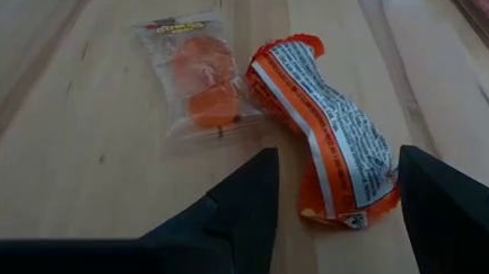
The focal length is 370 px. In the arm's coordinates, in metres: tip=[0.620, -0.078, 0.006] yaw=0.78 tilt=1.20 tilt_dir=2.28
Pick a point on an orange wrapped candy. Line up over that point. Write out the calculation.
Orange wrapped candy: at (320, 138)
Going straight down, the gripper lands at: (330, 160)
Gap right in the picture ≈ -0.004 m
Gap up in the picture ≈ 0.003 m
Picture right, in the arm's axes = (cos(yaw), sin(yaw)) = (cos(0.78), sin(0.78)) = (0.711, 0.703)
Picture up, in the arm's axes = (-sin(yaw), cos(yaw)) = (-0.703, 0.711)
Move = gap right × picture right + gap up × picture up = -0.004 × (0.711, 0.703) + 0.003 × (-0.703, 0.711) = (-0.005, -0.001) m
New position = tip + move = (0.620, -0.078) + (-0.005, -0.001) = (0.615, -0.079) m
Length of the move = √((-0.005)² + (-0.001)²) = 0.005 m
Lined up to begin with (within 0.02 m)? 0.005 < 0.02, so yes
